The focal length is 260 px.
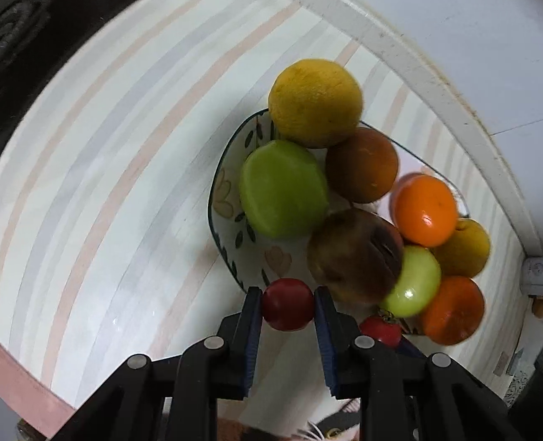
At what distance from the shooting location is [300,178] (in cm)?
13.8

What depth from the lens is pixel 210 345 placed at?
0.074m

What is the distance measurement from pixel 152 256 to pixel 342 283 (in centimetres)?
12.9

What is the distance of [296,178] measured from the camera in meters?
0.137

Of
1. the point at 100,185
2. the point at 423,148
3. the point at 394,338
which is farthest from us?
the point at 423,148

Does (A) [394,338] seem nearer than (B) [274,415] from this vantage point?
Yes

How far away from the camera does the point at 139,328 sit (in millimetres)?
160

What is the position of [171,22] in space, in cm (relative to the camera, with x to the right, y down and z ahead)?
(-10.0, -19.1, 17.9)

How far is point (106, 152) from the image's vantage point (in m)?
0.162

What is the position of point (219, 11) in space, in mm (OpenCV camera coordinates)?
(-56, -211, 192)

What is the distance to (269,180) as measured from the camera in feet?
0.446

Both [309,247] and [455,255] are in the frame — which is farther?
[455,255]

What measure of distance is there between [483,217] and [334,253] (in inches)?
11.97

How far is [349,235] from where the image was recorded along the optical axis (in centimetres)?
14.0

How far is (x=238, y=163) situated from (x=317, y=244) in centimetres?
7.3

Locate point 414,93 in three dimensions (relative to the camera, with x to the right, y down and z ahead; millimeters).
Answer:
(172, -158, 251)

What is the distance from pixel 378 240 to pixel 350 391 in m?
0.093

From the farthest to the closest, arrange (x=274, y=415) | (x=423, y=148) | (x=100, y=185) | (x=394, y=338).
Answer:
1. (x=423, y=148)
2. (x=274, y=415)
3. (x=100, y=185)
4. (x=394, y=338)

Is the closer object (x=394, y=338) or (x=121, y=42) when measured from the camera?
(x=394, y=338)

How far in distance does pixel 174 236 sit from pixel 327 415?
217 millimetres

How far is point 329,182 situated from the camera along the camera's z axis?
174 mm

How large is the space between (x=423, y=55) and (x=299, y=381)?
35.8 centimetres

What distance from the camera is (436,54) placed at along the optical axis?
0.639 feet
